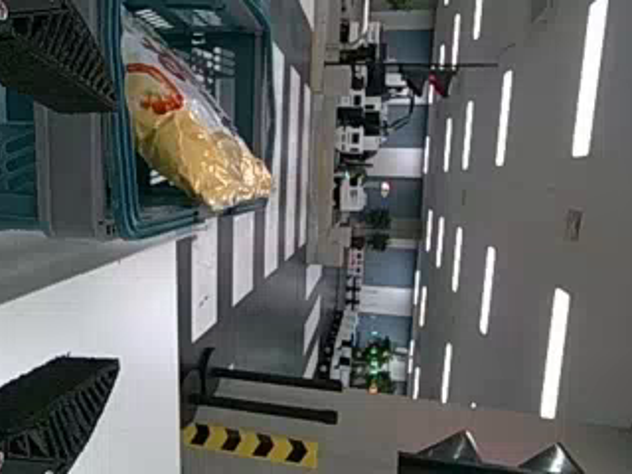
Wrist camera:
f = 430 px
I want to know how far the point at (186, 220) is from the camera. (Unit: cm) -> 27.1 cm from the camera.
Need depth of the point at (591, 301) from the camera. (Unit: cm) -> I'd estimate 345.5 cm.
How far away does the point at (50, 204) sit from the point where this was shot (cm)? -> Roughly 19.9 cm from the viewpoint.
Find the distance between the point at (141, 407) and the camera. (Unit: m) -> 0.534 m or so.
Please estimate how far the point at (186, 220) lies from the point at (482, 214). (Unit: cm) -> It's about 713.7 cm.
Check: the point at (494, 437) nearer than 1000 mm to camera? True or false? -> false
